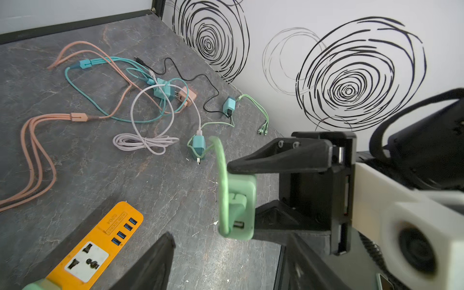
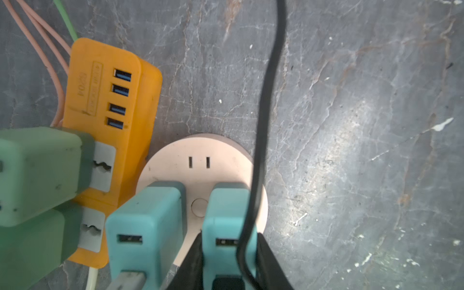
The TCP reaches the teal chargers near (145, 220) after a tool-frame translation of 40mm to the left, 24mm up and 7mm back.
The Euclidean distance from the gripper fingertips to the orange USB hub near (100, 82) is 127mm.
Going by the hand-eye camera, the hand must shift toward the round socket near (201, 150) up.
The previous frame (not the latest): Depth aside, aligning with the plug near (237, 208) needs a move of 6mm to the right and 6mm up.
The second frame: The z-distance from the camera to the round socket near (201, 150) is 113mm.
